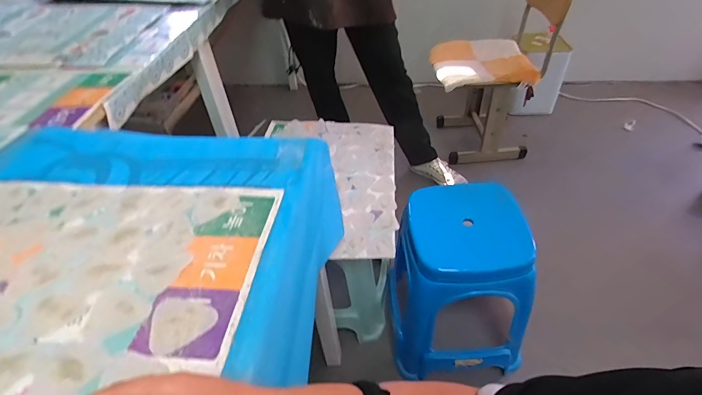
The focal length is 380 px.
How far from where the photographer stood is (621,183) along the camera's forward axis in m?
1.226

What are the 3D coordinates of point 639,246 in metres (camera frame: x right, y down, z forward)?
(1.001, 0.169, 1.248)

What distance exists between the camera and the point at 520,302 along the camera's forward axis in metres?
0.836

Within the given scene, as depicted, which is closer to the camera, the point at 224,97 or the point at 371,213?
the point at 371,213

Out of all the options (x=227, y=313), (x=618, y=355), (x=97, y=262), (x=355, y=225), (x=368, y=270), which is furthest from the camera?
(x=618, y=355)

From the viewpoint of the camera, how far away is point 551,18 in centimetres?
130.2

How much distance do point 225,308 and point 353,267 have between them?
0.585 m

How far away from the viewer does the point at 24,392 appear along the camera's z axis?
1.199 feet

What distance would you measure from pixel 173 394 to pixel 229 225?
23.6cm

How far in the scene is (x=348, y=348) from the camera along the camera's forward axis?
3.681ft

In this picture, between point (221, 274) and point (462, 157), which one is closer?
point (221, 274)

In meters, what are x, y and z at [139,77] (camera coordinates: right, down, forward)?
(-0.446, -0.256, 0.838)

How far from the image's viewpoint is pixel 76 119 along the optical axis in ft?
2.349

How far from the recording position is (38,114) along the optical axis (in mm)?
734

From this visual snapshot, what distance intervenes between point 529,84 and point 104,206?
1.394 m

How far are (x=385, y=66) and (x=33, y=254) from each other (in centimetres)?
117.1

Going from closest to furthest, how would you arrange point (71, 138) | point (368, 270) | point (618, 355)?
1. point (71, 138)
2. point (368, 270)
3. point (618, 355)

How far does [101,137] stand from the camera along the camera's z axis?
0.652 m

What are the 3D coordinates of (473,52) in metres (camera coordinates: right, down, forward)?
(0.526, -0.617, 1.567)

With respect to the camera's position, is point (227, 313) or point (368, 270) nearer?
point (227, 313)

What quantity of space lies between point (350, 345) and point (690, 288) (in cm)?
114.5

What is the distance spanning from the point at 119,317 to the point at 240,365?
143 mm

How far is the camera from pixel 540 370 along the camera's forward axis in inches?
59.70
